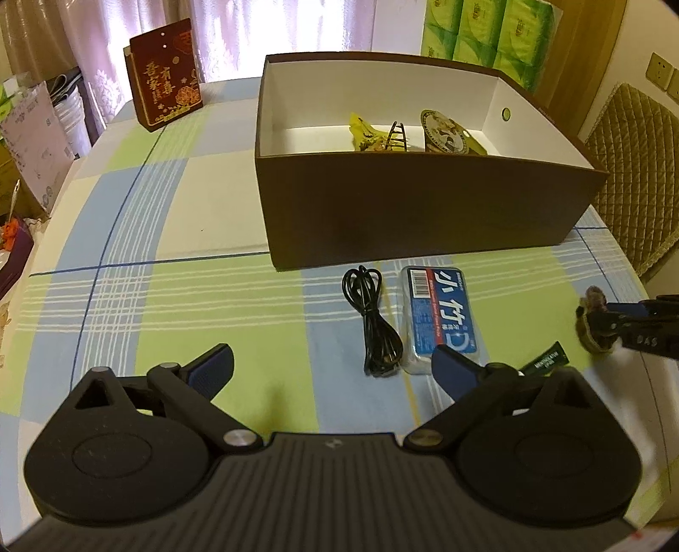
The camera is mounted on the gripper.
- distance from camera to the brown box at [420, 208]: 9.3 in
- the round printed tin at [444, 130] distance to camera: 11.1 in
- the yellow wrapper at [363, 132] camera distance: 14.9 in
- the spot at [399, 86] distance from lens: 14.8 in
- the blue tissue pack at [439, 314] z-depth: 8.8 in
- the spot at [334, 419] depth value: 8.1 in
